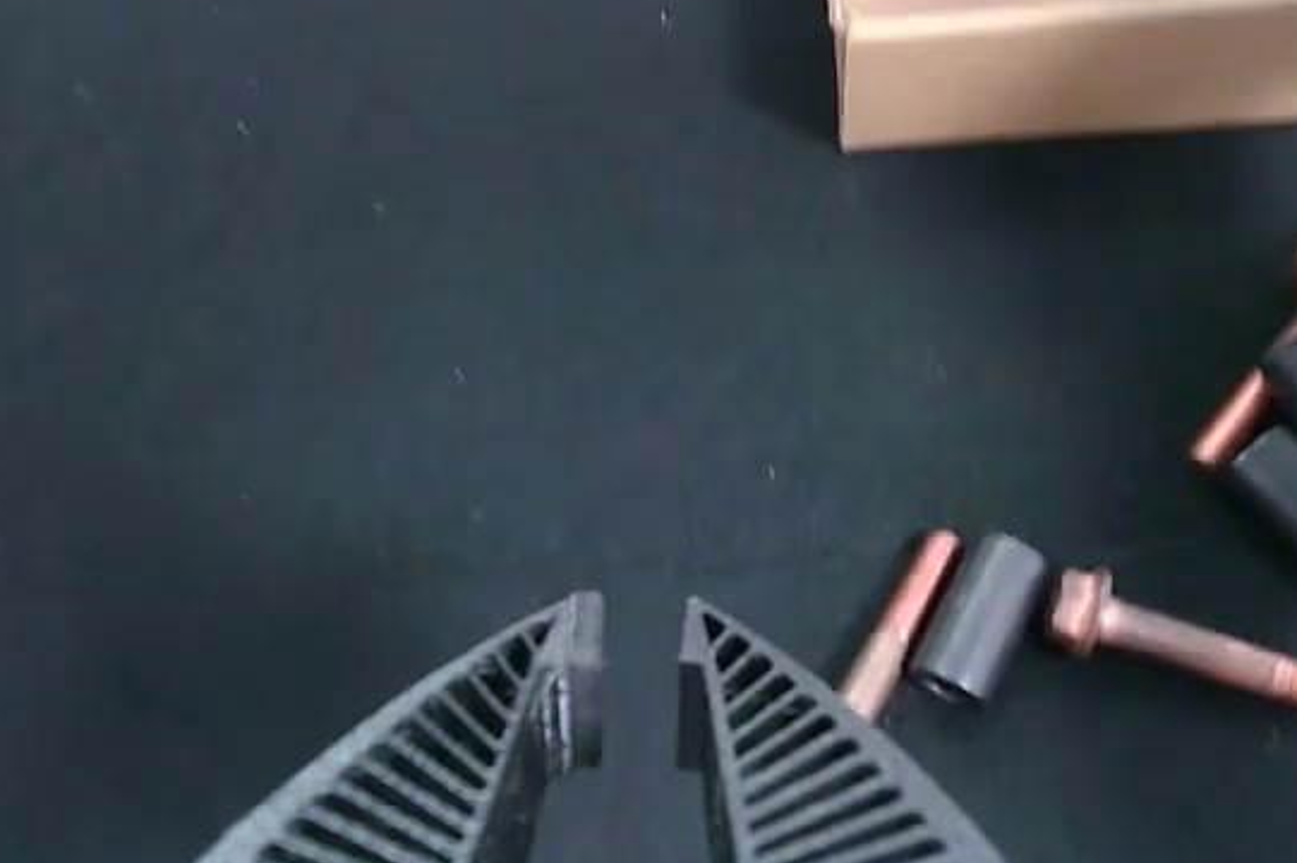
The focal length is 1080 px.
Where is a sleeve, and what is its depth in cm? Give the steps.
Location: (972, 614)
Edge pixels: (943, 689), (1021, 541)
Span in pixels = sqrt((1021 - 943)^2 + (689 - 541)^2) = 167 px
Physical span ≈ 3.6 cm
Distance = focal length * physical span / span in pixels = 1080 * 3.6 / 167 = 23.3 cm
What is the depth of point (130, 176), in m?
0.323
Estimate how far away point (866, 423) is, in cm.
26.0
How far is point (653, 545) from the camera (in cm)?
25.4
